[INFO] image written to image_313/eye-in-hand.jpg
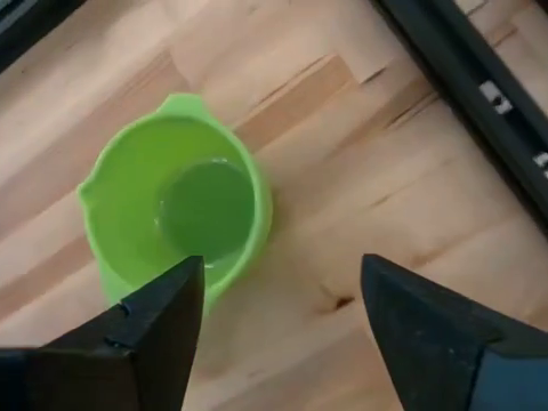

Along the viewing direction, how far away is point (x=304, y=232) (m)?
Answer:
0.187 m
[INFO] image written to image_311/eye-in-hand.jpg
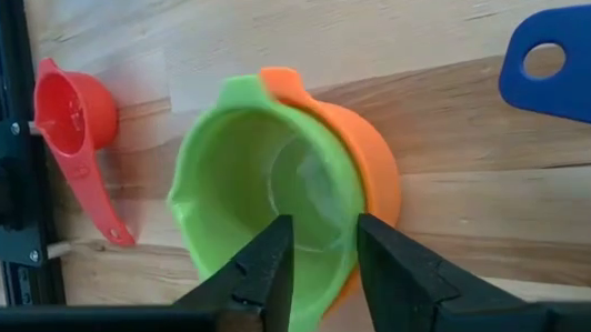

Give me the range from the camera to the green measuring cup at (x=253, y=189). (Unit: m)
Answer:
0.167 m
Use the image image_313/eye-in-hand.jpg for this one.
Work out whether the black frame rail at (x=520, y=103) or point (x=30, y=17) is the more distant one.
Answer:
point (x=30, y=17)
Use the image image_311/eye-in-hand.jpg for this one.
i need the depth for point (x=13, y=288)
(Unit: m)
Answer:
0.336 m
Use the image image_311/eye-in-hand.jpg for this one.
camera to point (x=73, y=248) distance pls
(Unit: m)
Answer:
0.317 m
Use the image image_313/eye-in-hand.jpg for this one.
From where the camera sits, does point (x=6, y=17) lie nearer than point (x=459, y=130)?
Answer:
no
